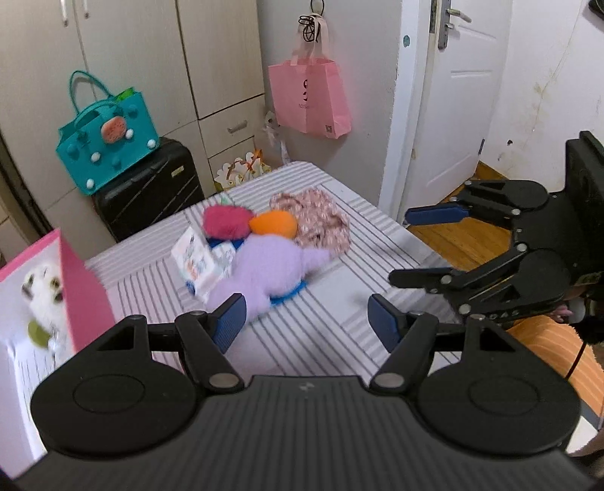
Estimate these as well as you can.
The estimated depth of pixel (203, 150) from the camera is 109.6 cm.
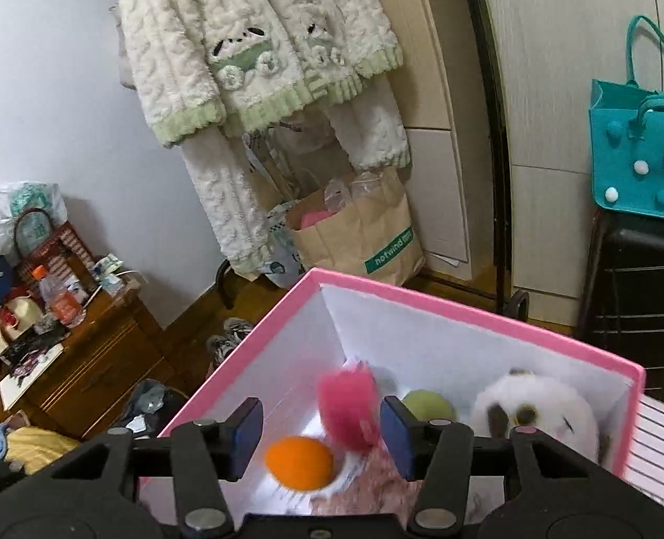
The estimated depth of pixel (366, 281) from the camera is 22.7 cm.
